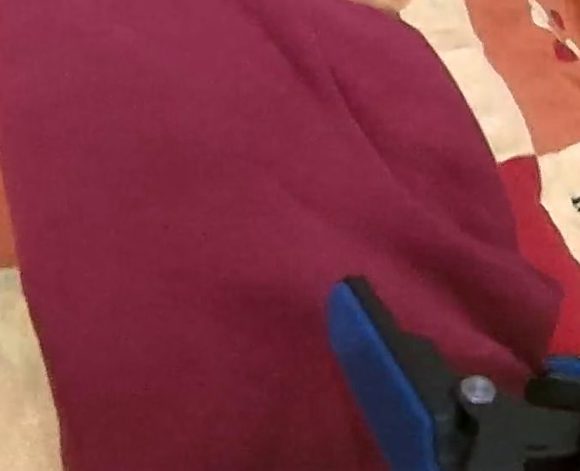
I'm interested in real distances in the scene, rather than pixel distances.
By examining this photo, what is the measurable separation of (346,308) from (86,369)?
0.065 m

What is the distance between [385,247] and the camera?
0.566 ft

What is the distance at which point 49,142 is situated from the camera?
5.33 inches

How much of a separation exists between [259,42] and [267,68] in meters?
0.014

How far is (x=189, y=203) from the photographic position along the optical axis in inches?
5.62

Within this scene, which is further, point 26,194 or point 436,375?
point 26,194

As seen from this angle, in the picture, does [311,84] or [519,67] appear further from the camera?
[519,67]

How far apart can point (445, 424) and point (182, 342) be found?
2.81 inches

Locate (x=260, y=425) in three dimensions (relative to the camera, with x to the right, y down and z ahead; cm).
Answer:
(-0.5, 4.9, 12.9)

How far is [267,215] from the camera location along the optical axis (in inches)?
6.03

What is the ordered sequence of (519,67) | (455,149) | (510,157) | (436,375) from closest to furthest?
(436,375) → (455,149) → (510,157) → (519,67)

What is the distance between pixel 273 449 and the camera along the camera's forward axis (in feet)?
0.425

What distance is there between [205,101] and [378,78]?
0.079 metres

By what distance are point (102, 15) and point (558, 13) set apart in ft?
1.803

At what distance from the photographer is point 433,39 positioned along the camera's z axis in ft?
1.046

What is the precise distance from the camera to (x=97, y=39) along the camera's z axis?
0.159 m

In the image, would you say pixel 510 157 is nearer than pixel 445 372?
No

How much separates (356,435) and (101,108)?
0.404 ft

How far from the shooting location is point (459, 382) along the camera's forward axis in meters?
0.087

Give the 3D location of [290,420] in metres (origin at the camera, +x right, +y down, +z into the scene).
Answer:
(0.002, 0.049, 0.134)

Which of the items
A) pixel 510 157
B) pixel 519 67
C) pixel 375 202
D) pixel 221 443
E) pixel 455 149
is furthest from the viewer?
pixel 519 67

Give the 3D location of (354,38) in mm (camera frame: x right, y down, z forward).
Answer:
(30, -81, 211)

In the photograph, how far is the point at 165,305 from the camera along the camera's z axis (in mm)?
130
